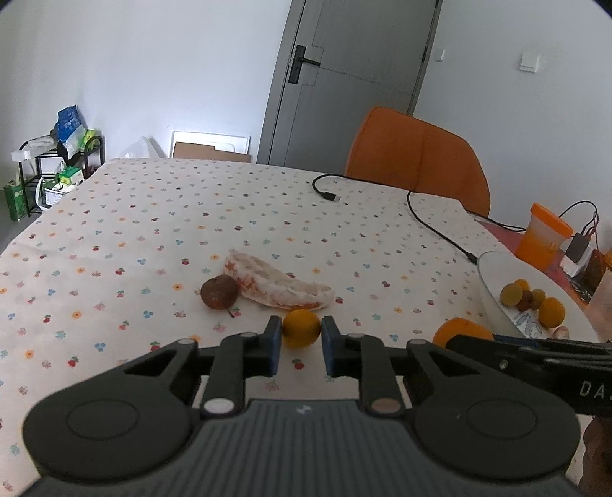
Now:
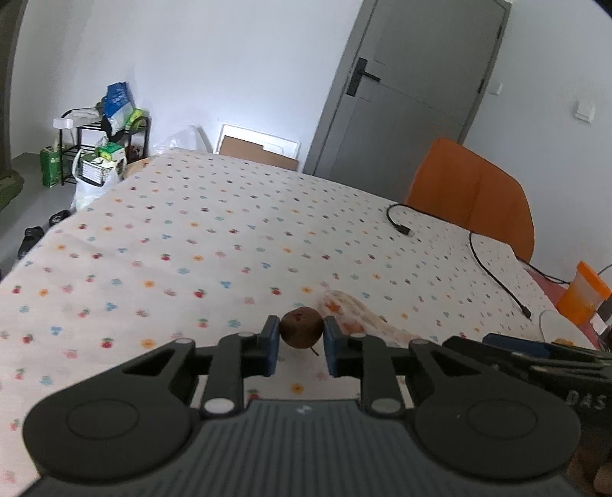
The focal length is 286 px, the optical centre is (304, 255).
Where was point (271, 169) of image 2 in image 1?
[200, 162]
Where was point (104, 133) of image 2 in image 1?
[61, 158]
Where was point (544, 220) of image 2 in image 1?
[501, 174]
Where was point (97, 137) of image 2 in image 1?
[55, 163]
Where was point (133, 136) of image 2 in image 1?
[89, 157]
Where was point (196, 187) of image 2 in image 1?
[127, 189]
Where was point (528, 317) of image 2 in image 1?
[475, 263]
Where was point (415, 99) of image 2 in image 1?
[359, 78]
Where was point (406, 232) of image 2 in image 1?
[332, 198]
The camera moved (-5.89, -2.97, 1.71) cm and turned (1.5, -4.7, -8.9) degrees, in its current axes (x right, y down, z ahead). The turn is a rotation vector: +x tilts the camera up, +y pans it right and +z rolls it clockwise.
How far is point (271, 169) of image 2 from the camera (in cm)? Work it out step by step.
In image 1: (200, 162)
Lens distortion: too large to triangulate
Estimated depth ~ 42.7 cm
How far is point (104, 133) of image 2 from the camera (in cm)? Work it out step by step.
In image 1: (61, 158)
Lens distortion: too large to triangulate
Estimated depth ~ 128.6 cm
